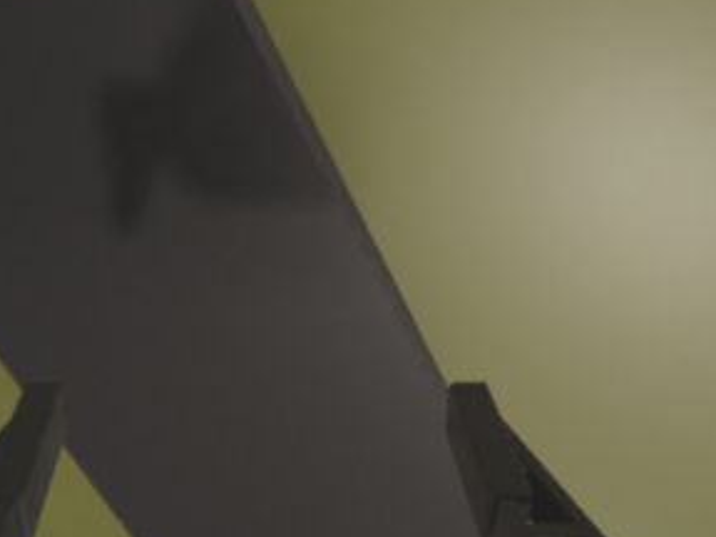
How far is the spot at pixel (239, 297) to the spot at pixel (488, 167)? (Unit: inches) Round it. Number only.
2
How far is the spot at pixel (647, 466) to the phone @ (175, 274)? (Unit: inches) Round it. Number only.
4
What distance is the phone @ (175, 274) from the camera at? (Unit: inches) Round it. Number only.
6
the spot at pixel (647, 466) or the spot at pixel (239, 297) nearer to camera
spot at pixel (239, 297)
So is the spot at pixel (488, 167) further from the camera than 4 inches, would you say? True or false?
true
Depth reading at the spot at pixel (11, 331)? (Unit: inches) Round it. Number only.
6
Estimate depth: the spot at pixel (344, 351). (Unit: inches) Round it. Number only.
6
